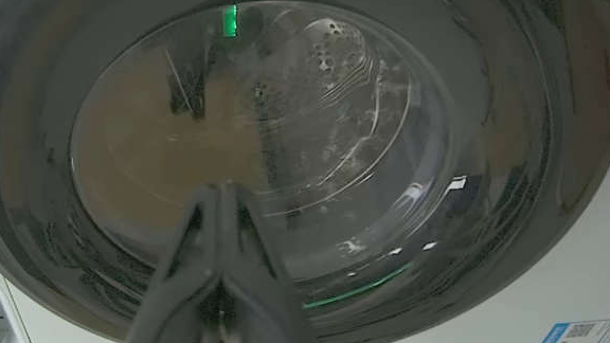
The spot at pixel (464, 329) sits 615 mm from the camera.
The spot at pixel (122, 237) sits 470 mm from the camera.
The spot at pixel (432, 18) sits 346 mm from the camera.
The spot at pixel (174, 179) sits 472 mm from the camera.
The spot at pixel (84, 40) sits 310 mm from the camera.
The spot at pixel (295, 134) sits 476 mm from the camera.
